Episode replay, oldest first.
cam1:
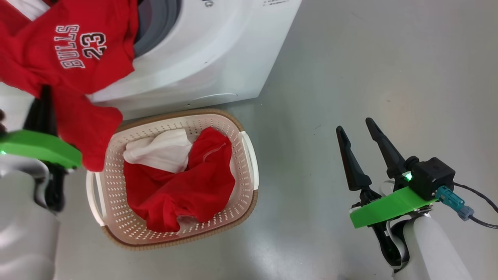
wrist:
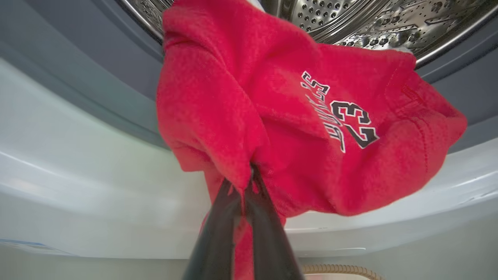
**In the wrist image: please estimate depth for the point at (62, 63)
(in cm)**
6.6

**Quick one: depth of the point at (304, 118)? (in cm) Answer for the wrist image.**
9.6

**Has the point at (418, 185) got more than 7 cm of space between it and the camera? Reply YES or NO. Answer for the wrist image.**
YES

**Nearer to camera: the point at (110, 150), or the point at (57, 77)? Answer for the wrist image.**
point at (57, 77)

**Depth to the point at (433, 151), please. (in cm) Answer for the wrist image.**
10.7

